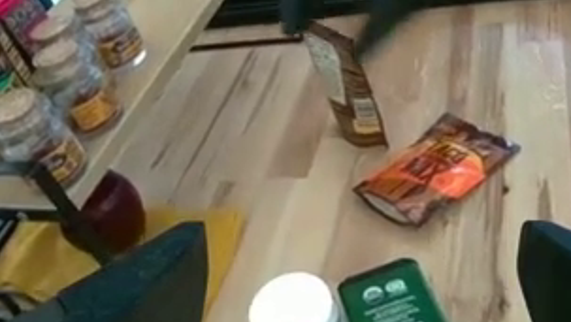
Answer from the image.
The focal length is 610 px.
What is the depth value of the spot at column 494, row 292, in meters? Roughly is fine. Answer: Its depth is about 0.41 m.
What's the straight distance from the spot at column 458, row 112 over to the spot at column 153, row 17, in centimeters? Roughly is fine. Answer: About 29 cm apart.
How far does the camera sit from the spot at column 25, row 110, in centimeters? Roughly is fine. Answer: Roughly 36 cm from the viewpoint.
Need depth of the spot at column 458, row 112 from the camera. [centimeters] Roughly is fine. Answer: Approximately 56 cm.
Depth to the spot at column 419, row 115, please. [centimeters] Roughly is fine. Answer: The spot at column 419, row 115 sits about 57 cm away.
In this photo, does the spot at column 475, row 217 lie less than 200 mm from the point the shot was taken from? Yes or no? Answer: no
